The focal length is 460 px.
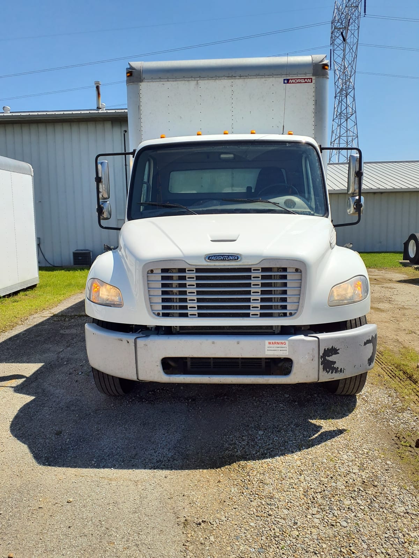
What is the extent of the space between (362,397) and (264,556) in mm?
2292

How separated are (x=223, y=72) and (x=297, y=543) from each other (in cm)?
516

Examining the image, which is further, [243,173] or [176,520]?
[243,173]

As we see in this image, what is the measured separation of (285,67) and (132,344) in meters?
4.05

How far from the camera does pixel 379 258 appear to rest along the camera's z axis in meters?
17.1

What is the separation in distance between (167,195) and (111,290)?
1.36m

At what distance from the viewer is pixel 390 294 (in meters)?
9.75

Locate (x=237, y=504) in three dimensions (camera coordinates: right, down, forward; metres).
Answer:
(0.16, 1.32, 2.71)

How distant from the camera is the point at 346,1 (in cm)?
4575

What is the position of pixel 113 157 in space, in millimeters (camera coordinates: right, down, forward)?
(-2908, -3679, 13969)

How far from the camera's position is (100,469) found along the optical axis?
3.13 meters

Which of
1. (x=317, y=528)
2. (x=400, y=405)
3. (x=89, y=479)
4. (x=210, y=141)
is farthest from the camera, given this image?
(x=210, y=141)

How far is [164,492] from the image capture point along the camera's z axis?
2.84 meters

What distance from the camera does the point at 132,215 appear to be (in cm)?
463

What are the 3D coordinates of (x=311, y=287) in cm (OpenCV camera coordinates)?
(77, 7, 346)

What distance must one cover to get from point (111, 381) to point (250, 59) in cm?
422

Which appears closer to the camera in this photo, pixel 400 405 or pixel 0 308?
pixel 400 405

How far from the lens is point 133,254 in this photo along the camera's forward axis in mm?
3674

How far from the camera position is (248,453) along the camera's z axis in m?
3.28

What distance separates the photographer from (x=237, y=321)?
3.49 metres

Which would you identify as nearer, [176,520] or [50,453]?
[176,520]

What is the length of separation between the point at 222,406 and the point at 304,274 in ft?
4.75

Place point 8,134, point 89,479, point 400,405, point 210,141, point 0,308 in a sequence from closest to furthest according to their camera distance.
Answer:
point 89,479
point 400,405
point 210,141
point 0,308
point 8,134
